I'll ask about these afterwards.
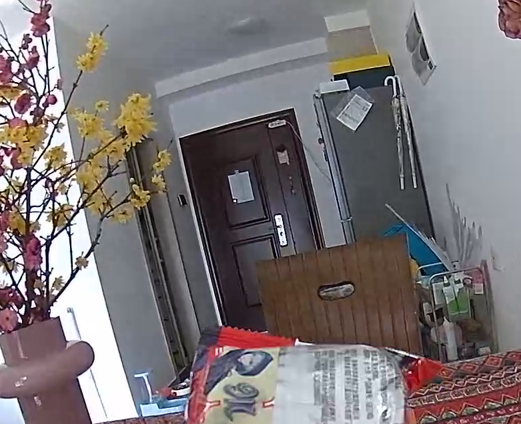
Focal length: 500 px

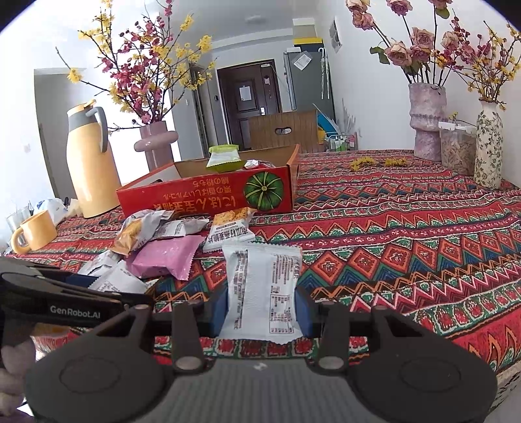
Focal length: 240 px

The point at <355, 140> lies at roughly 1.94 meters from the camera.
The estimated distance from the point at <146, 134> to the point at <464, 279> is 0.81 meters.
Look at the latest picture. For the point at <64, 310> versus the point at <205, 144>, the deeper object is the point at <205, 144>.
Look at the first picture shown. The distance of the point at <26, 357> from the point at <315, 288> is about 0.81 meters.
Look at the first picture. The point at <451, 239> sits 2.48 meters from the camera.
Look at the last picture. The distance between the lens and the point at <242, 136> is 4.69 meters.
